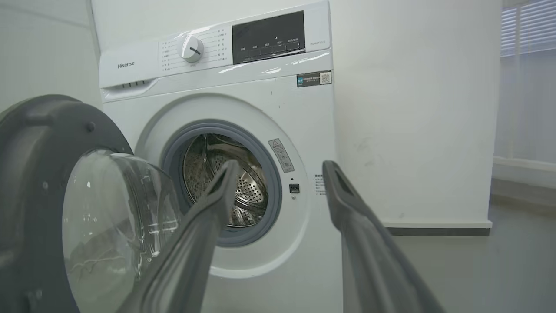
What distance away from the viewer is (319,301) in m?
0.53

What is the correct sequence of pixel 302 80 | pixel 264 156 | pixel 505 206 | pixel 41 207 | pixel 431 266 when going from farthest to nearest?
pixel 505 206, pixel 431 266, pixel 264 156, pixel 302 80, pixel 41 207

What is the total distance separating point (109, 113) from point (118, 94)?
0.06 meters

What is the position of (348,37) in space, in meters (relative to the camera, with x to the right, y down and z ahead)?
(0.307, -0.495, 0.902)

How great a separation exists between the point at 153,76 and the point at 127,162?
0.24m

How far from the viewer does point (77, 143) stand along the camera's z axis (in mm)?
296

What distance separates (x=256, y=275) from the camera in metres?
0.56

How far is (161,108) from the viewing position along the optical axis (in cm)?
51.7

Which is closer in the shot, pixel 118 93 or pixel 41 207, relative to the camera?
pixel 41 207

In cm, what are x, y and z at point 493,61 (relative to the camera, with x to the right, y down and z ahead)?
(84.7, -35.8, 78.6)

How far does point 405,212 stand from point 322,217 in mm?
751

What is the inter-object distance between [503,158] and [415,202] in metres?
0.79

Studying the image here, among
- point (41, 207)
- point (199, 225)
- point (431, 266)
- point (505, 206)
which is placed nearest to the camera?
point (199, 225)

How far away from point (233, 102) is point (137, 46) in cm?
27.9

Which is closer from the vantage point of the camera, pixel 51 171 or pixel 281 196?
pixel 51 171

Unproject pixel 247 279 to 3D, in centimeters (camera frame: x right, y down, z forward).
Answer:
(-7.5, 33.6, 56.6)

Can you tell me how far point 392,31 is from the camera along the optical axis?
0.85 metres

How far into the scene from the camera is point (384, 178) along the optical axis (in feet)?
3.26

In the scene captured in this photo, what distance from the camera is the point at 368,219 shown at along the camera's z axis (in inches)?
2.93

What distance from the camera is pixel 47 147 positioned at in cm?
24.2

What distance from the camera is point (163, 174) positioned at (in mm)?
450

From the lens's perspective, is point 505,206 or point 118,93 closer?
point 118,93

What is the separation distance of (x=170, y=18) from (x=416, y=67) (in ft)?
3.77
